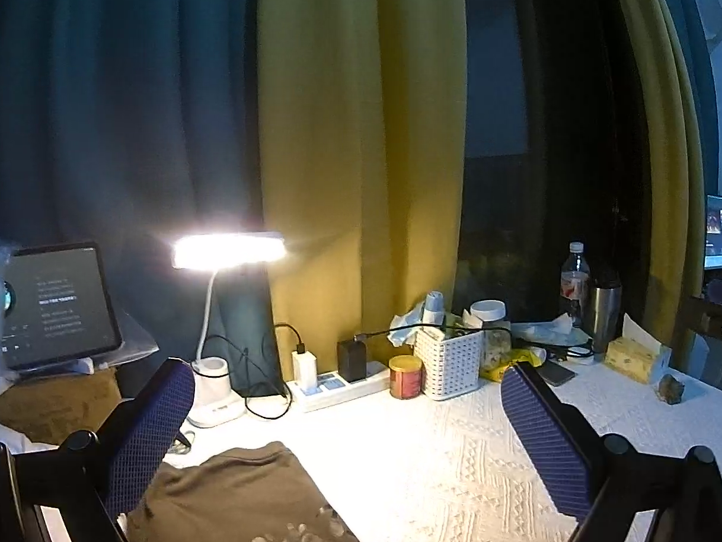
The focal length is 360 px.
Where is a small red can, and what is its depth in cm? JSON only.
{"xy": [405, 376], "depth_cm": 58.5}
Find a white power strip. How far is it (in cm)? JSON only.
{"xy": [339, 389], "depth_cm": 58.9}
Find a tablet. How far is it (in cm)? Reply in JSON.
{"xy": [37, 306], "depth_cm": 35.2}
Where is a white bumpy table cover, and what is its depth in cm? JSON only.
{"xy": [470, 467], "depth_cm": 40.4}
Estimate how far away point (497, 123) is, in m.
1.063
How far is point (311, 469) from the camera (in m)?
0.420
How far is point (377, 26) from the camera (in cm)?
55.5
